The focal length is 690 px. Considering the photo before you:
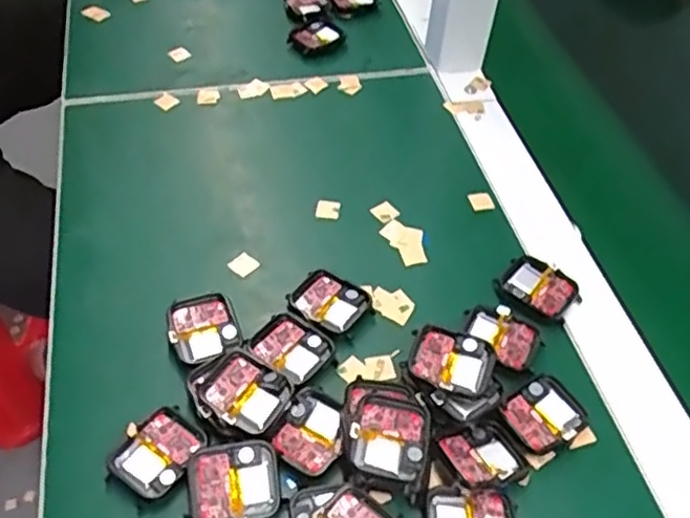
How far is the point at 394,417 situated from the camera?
346 millimetres

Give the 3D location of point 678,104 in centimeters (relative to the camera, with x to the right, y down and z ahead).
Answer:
(61.5, -28.5, 127.6)

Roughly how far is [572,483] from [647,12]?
50.05 inches

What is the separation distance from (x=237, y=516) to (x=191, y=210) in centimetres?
22.1

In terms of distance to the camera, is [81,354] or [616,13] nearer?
[81,354]

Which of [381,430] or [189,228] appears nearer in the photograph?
[381,430]

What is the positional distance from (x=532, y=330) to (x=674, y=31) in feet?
3.695

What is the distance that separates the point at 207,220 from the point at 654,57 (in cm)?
112.7

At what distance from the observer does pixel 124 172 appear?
48.4cm

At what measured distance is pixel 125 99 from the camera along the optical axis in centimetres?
55.1

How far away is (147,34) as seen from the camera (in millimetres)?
641

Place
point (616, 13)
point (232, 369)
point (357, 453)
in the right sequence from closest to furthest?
point (357, 453), point (232, 369), point (616, 13)

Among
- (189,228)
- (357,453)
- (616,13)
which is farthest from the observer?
(616,13)

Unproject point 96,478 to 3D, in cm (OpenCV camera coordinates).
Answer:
(-12.3, 10.9, 34.4)

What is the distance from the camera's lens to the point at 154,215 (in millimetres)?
466

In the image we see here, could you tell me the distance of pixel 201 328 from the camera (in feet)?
1.305

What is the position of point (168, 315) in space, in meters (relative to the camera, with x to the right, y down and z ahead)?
(-0.102, 0.032, 0.398)

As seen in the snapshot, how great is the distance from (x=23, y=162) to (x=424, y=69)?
2.261ft

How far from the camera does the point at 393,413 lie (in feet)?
1.138

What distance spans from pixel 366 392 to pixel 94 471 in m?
0.141

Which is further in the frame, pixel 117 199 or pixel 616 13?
pixel 616 13

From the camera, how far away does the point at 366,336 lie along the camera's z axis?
40.7cm

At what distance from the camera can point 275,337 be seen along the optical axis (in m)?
0.395
